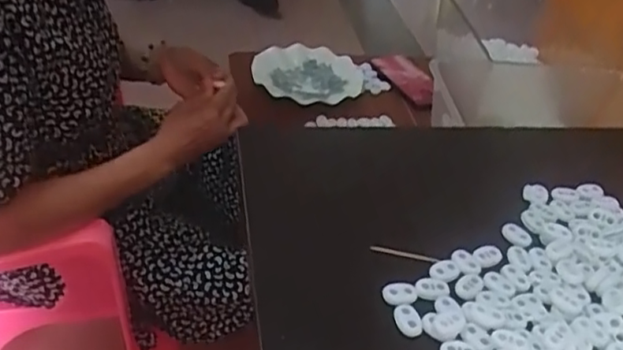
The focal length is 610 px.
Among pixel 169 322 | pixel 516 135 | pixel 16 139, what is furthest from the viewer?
pixel 169 322

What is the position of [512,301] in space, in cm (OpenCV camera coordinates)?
(13.2, 8.3, 40.2)

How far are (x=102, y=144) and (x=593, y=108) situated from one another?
74.1 centimetres

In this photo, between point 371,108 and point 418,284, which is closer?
point 418,284

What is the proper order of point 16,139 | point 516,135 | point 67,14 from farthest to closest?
point 67,14 > point 16,139 > point 516,135

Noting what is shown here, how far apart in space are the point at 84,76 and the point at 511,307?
62.5cm

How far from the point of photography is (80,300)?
88.7cm

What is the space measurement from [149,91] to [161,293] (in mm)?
371

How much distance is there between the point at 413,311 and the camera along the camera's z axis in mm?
388

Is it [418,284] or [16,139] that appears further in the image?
[16,139]

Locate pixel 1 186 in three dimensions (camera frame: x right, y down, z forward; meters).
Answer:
(-0.343, 0.013, 0.676)

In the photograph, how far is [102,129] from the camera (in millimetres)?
912

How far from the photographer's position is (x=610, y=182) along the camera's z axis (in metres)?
0.632

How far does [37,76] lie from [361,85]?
53.1 cm

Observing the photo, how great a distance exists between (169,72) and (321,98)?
0.261m

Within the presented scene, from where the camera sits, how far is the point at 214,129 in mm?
786

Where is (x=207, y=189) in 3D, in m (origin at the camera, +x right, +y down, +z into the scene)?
(-0.199, 0.028, 1.173)

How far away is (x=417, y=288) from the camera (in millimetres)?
403

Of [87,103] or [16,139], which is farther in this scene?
[87,103]

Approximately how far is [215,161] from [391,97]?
37.0cm

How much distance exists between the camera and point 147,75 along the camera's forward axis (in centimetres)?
99.4

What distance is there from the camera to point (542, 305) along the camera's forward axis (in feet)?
1.322

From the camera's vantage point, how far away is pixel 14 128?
0.678 meters
